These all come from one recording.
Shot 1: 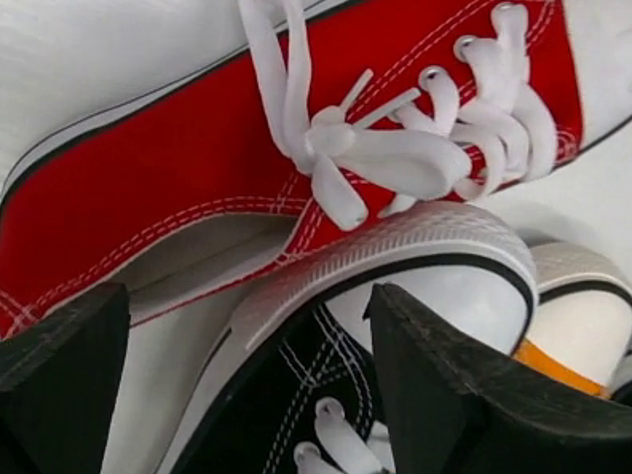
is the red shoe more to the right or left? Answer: right
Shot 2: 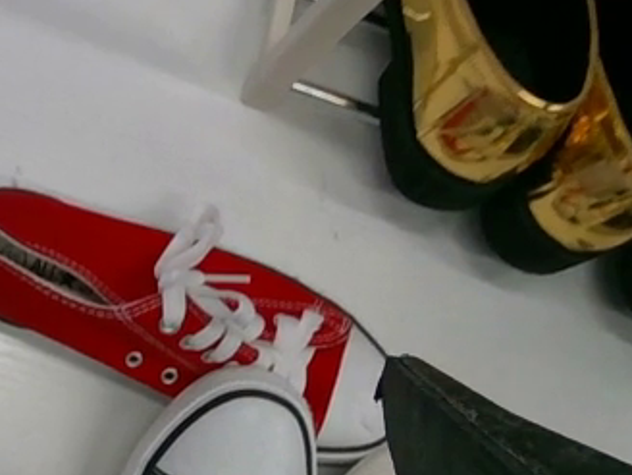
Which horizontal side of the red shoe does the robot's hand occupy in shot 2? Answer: right
